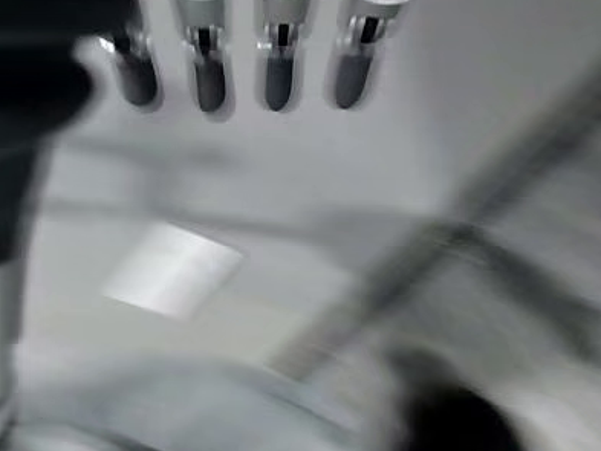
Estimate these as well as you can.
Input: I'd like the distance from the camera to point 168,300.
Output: About 70.8 centimeters.
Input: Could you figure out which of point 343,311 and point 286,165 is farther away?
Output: Point 343,311.
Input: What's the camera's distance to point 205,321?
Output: About 74.9 centimeters.
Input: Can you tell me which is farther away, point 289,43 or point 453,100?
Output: Point 453,100.
